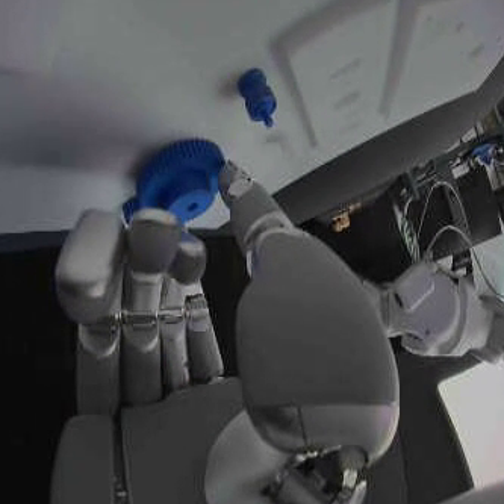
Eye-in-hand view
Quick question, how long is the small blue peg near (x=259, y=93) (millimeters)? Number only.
23
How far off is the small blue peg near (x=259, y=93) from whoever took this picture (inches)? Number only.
3
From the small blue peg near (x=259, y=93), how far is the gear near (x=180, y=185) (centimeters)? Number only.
6
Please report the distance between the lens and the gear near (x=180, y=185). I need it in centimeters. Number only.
12
